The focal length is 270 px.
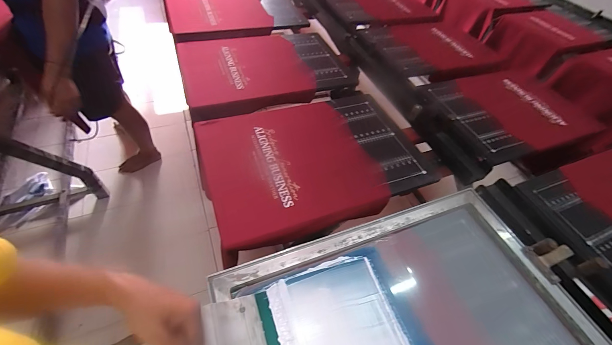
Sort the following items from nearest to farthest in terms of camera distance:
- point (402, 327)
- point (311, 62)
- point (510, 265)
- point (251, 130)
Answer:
point (402, 327), point (510, 265), point (251, 130), point (311, 62)

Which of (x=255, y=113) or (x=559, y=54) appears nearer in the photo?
(x=255, y=113)

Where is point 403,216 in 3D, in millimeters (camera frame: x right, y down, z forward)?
(227, 101, 623)

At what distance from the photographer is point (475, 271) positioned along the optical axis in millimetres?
594

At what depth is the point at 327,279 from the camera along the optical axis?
544mm

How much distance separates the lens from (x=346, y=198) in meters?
0.67

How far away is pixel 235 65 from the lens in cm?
94.9

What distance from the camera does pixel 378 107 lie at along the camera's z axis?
88.8 cm

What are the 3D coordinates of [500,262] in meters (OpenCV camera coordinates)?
(0.431, 0.199, 0.594)

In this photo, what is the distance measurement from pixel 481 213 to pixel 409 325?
12.86 inches

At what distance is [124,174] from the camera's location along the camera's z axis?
1.55 m

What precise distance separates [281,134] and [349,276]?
430 millimetres

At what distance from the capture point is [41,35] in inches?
33.51

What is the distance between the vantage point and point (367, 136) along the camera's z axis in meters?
0.81

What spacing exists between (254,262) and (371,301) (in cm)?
24.1

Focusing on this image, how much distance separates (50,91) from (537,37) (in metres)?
2.00

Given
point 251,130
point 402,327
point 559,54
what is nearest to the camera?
point 402,327

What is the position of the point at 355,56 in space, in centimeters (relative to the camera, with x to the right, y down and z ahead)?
(20.3, -46.8, 108.6)

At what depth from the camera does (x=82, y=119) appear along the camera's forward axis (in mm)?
1096

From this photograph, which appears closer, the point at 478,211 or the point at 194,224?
the point at 478,211

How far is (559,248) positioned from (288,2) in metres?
1.33

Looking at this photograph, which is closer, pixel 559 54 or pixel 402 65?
pixel 402 65

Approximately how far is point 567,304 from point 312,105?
753 mm
